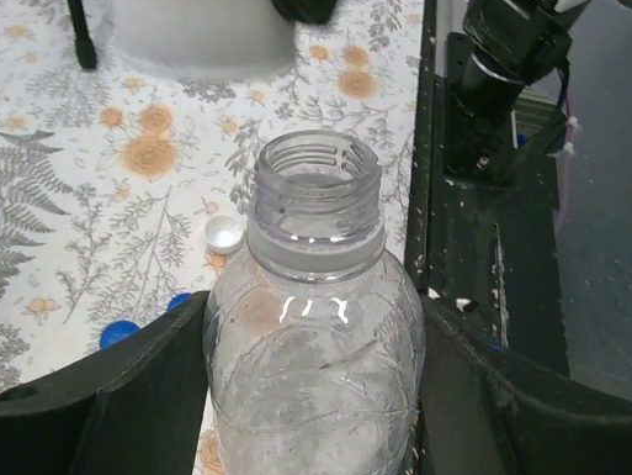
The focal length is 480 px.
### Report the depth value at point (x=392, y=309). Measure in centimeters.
11.7 centimeters

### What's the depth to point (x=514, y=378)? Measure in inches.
3.3 inches

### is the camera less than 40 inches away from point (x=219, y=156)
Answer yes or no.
yes

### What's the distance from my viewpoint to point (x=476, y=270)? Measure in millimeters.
418 millimeters

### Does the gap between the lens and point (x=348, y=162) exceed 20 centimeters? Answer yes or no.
no

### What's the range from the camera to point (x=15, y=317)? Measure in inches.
13.6 inches

